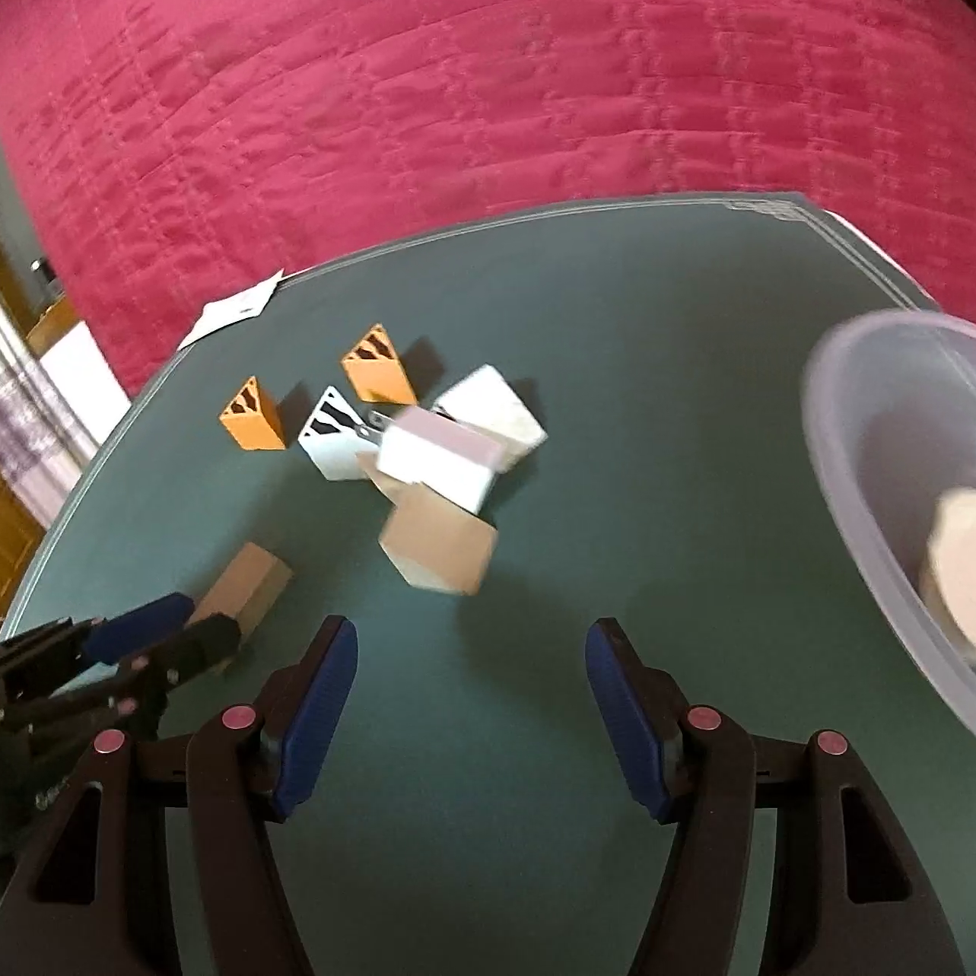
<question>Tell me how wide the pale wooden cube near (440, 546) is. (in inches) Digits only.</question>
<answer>1.6</answer>
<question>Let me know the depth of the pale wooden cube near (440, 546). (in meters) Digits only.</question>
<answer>0.168</answer>
